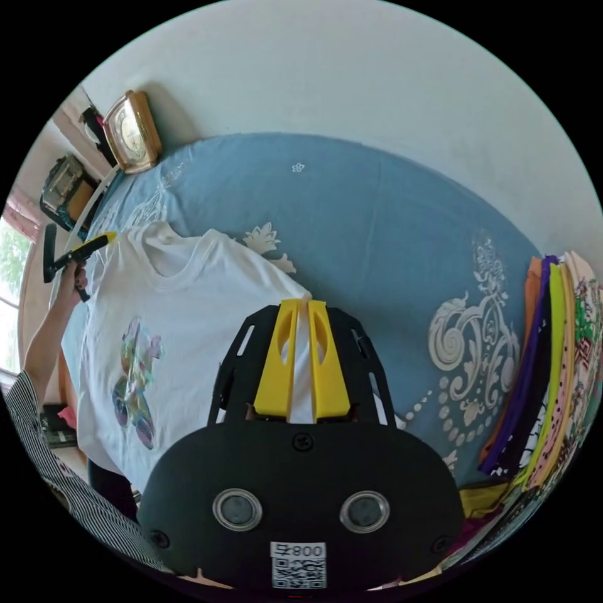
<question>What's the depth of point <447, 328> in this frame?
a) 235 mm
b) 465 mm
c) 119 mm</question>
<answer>a</answer>
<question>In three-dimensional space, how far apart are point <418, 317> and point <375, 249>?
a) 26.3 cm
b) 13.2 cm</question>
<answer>b</answer>
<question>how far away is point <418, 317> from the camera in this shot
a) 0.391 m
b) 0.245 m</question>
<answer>b</answer>
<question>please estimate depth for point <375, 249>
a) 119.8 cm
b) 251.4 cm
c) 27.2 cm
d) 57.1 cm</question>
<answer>c</answer>
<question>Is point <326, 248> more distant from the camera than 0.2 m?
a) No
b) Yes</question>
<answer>b</answer>
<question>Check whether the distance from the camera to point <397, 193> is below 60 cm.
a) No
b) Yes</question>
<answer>b</answer>
